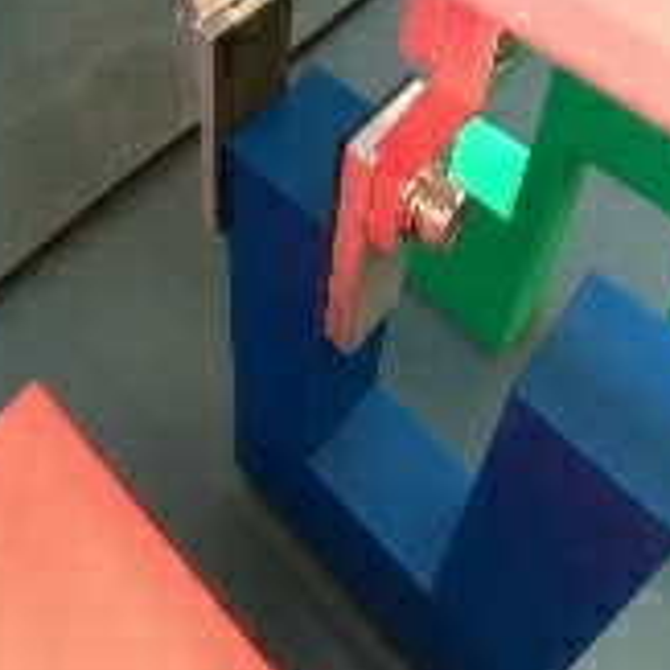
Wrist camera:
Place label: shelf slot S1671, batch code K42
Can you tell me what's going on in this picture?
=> A gripper's metal-tipped jaws are positioned on either side of one arm of a blue U-shaped block on a grey surface, with green and reddish pieces nearby.
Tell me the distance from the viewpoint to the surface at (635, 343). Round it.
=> Approximately 12 cm.
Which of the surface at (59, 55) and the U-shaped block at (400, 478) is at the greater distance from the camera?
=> The surface at (59, 55).
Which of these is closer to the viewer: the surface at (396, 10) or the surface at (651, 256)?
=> The surface at (651, 256).
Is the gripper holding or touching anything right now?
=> Its jaws are around one upright arm of the blue block and appear to be gripping it.
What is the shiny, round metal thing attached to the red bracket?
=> A bolt or screw head
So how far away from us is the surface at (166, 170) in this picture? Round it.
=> Approximately 29 cm.
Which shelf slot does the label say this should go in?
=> Shelf slot S1671
